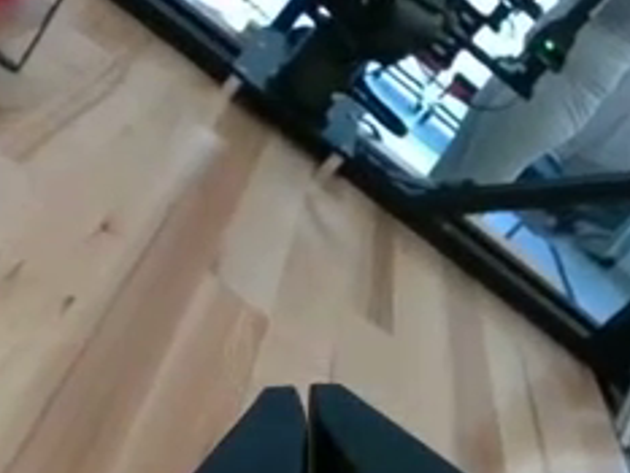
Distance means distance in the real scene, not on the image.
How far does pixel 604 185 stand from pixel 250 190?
0.35 meters

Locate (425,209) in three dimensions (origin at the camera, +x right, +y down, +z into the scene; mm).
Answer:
(95, -23, 794)

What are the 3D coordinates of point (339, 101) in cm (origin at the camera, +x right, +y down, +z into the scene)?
(1.9, -12.3, 81.2)

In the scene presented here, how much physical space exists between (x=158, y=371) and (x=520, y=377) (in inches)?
14.86

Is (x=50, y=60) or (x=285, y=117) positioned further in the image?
(x=285, y=117)

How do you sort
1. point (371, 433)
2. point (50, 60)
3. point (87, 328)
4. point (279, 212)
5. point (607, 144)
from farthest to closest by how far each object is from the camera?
point (607, 144) → point (279, 212) → point (50, 60) → point (87, 328) → point (371, 433)

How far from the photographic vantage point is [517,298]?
812 mm

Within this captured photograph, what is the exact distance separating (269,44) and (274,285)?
1.178 feet

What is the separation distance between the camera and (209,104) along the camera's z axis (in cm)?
69.6

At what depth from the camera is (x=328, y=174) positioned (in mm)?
751

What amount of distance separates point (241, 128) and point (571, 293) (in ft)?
1.22

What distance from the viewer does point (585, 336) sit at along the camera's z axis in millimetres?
821

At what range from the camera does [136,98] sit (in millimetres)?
607

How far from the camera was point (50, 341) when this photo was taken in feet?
1.17

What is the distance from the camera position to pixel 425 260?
0.75m

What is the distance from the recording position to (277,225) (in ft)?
1.98

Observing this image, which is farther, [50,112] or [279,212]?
[279,212]

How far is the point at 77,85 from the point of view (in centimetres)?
56.2

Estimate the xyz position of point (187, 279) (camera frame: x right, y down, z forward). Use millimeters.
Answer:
(-70, 24, 470)

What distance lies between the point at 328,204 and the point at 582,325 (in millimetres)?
289

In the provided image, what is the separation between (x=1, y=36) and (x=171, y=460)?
0.790 feet

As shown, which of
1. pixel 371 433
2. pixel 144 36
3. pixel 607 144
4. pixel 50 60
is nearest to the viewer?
pixel 371 433

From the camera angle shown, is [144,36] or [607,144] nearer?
[144,36]
